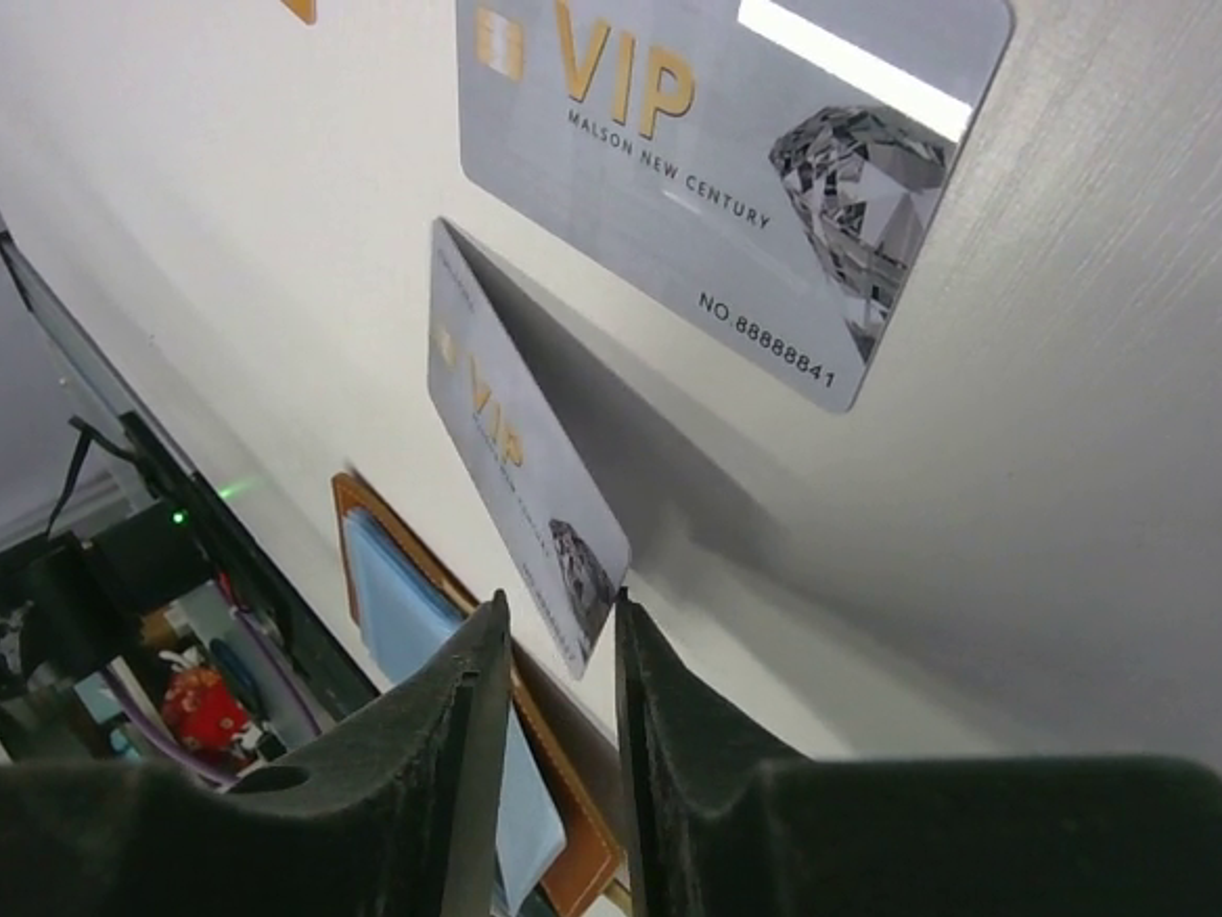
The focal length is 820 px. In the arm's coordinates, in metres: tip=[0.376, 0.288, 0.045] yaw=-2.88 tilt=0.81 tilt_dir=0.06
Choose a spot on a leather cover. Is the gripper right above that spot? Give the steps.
Leather cover: pixel (582, 869)
Spot straight below the gripper: (594, 592)
Error right in the picture ≈ -0.014 m
Error up in the picture ≈ -0.143 m
Picture right, in the arm's axes = (cos(yaw), sin(yaw)) = (cos(-2.88), sin(-2.88)) = (-0.966, -0.259)
Picture up, in the arm's axes = (-sin(yaw), cos(yaw)) = (0.259, -0.966)
Move = error right × picture right + error up × picture up = -0.014 × (-0.966, -0.259) + (-0.143) × (0.259, -0.966) = (-0.024, 0.142) m
New position = tip + move = (0.376, 0.288) + (-0.024, 0.142) = (0.352, 0.430) m
Distance to move = √((-0.024)² + 0.142²) = 0.144 m
Lined up (within 0.02 m)? 0.144 ≥ 0.02, so no
